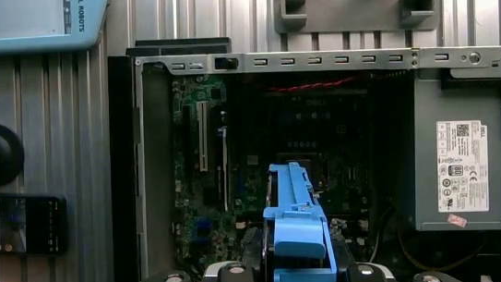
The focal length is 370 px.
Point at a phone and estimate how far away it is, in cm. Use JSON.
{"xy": [16, 225], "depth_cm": 47.3}
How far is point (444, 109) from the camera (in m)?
0.31
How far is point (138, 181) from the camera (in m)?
0.31
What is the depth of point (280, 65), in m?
0.30
